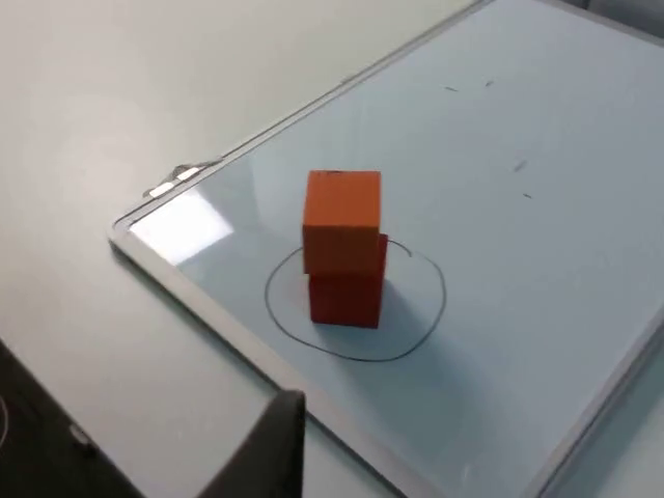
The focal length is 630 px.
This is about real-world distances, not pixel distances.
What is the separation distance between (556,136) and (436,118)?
11.4cm

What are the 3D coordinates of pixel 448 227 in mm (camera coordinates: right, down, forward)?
(98, -33, 527)

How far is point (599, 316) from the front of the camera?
18.37 inches

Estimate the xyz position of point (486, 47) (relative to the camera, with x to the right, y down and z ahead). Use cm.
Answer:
(17.4, -24.6, 71.3)

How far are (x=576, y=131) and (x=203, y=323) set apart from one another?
39.6 cm

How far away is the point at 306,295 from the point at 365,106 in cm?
25.2

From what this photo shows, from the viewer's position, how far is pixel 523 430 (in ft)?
1.34

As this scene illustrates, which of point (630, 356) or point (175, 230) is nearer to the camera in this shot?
point (630, 356)

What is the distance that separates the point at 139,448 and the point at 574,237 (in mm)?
368

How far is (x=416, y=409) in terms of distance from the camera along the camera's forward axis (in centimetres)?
41.8

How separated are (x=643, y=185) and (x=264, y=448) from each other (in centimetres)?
55.6

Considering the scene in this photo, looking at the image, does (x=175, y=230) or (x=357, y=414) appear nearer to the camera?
(x=357, y=414)

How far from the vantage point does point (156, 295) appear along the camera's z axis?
49.2cm

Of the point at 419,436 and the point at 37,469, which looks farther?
the point at 37,469

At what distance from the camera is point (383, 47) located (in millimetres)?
732

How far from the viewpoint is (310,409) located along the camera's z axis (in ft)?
1.38

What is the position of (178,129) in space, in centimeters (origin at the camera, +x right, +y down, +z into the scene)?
(-15.1, -13.7, 63.2)

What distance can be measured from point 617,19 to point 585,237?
39.8 centimetres

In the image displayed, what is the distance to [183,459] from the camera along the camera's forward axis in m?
0.40

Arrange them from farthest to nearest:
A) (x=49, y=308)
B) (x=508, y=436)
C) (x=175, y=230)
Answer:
(x=175, y=230) → (x=49, y=308) → (x=508, y=436)

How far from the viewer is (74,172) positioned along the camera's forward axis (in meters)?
0.59

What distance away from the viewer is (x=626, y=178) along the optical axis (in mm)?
565

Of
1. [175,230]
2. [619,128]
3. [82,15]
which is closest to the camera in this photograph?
[175,230]
